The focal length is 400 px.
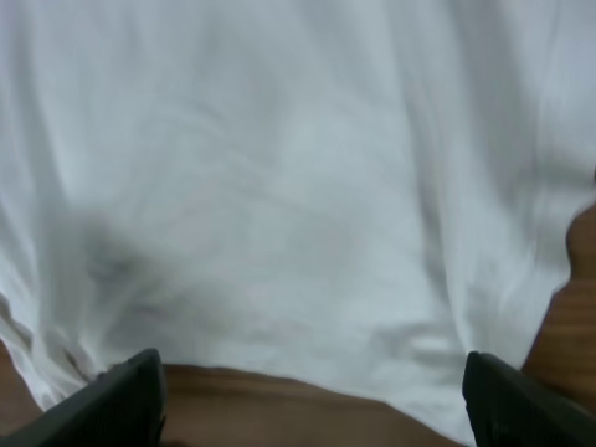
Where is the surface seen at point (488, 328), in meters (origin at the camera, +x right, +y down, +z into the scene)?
(0.099, 0.054, 0.202)

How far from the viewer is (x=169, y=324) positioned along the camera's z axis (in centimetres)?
32.5

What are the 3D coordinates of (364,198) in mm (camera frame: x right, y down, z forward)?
(34, -13, 201)

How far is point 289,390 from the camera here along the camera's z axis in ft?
0.975

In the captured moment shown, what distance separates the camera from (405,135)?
0.585ft

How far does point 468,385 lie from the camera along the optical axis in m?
0.092

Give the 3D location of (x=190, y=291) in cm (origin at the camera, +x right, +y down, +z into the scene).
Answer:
(-7.6, 4.8, 29.4)

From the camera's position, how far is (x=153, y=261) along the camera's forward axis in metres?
0.297

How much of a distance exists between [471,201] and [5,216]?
0.374 m

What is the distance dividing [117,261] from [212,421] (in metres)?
0.169

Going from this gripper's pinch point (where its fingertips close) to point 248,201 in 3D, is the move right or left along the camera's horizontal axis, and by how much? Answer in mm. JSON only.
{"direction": "left", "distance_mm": 34}

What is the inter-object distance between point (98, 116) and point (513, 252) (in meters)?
0.248

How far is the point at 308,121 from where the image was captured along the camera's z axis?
7.70 inches

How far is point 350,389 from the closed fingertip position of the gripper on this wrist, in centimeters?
19.1

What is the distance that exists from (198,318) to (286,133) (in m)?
0.168

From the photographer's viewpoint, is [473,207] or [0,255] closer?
[473,207]

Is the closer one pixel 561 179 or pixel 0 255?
pixel 561 179

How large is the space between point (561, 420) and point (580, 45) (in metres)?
0.135

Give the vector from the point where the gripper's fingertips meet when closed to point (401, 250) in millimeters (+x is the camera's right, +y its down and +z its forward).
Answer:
(48, -21, 110)

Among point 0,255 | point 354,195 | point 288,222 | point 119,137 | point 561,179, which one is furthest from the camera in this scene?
point 0,255

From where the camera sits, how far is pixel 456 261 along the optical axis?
0.195m

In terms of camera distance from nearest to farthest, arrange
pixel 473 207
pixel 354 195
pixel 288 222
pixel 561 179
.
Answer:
1. pixel 561 179
2. pixel 473 207
3. pixel 354 195
4. pixel 288 222

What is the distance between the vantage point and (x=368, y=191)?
0.198 m

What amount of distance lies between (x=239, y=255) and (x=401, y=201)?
4.42 inches

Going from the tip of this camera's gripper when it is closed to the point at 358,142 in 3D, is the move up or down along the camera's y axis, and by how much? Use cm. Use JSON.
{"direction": "up", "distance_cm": 7.3}

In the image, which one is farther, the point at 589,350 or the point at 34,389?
the point at 34,389

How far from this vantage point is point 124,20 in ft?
0.707
